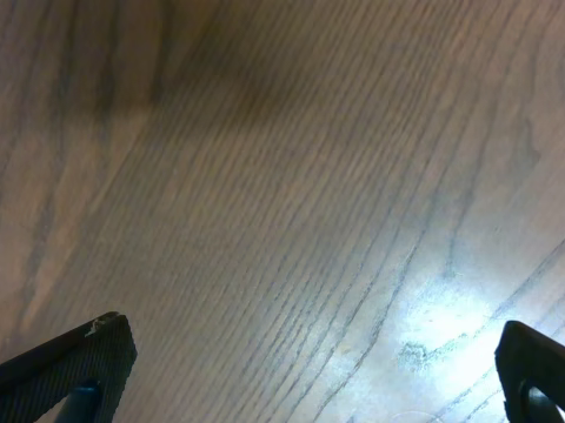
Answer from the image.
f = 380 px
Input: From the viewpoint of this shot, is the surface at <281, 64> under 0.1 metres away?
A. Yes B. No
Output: B
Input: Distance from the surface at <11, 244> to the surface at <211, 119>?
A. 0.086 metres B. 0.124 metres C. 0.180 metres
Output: B
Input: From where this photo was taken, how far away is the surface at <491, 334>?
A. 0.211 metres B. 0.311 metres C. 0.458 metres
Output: A
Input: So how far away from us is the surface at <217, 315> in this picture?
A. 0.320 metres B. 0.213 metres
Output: B
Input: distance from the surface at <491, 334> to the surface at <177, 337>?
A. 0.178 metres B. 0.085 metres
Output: A
